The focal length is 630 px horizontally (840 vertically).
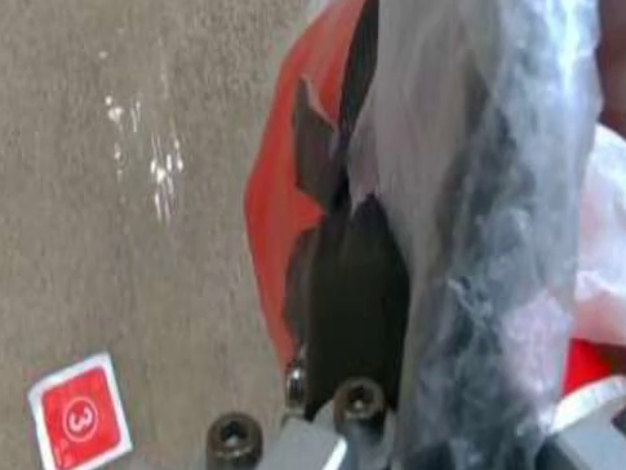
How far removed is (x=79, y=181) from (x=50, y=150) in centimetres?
2.3

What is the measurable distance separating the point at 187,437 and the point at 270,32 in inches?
8.67

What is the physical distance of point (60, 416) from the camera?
0.39 m

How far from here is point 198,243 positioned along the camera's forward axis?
0.43m

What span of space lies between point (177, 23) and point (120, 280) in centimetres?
13.8

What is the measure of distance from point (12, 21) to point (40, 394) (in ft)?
0.58

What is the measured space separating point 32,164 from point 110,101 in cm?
5.7

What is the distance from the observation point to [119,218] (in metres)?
0.41

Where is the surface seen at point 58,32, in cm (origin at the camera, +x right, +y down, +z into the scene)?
(-16.5, -9.8, 41.4)

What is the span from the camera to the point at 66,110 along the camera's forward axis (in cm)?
41.1

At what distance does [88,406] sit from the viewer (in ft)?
1.29

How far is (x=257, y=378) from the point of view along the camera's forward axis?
0.43m

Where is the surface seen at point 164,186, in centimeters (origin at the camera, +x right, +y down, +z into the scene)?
(-9.9, -2.4, 42.5)

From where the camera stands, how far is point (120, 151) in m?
0.42

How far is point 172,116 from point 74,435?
0.546ft

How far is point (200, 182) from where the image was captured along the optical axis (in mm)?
432

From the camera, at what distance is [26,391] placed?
38.5 cm

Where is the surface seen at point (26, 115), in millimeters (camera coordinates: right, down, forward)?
(-181, -56, 403)
